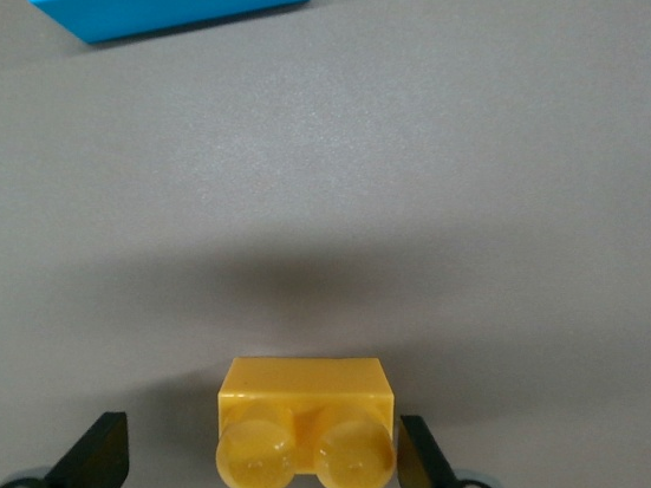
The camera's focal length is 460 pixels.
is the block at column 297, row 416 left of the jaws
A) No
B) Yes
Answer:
A) No
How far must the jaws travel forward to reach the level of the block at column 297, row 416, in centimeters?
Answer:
0.7 cm
